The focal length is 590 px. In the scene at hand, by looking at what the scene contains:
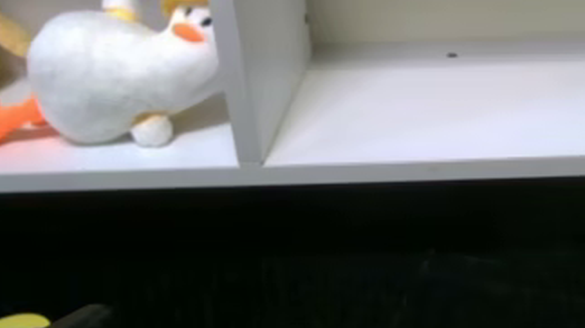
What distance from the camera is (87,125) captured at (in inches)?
14.14

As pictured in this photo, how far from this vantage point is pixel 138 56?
0.346m

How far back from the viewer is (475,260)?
14.14 inches

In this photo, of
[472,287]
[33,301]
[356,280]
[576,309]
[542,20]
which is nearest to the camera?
[576,309]

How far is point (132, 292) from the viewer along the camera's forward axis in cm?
39.1

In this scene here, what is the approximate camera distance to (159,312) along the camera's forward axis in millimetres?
372

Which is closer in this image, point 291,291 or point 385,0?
point 291,291

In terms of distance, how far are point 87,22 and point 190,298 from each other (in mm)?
171

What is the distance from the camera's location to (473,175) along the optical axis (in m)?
0.307

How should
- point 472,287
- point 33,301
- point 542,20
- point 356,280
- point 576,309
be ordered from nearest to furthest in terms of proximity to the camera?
point 576,309, point 472,287, point 356,280, point 33,301, point 542,20

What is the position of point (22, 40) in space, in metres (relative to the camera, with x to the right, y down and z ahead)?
(-0.195, -0.092, 0.475)

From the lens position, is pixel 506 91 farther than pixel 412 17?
No

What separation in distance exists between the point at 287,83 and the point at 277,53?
0.028 metres

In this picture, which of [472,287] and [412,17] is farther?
[412,17]

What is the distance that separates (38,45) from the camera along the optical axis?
0.360 metres

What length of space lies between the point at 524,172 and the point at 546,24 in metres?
0.199

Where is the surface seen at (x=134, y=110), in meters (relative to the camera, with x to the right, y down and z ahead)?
(-0.087, -0.031, 0.355)

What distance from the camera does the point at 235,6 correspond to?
0.969ft

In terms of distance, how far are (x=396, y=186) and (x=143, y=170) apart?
0.177 metres

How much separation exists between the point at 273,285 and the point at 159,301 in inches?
2.68

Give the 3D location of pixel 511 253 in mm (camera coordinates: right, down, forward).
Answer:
(139, 57, 359)

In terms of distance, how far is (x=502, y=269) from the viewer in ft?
1.145

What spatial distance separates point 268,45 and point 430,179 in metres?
0.123
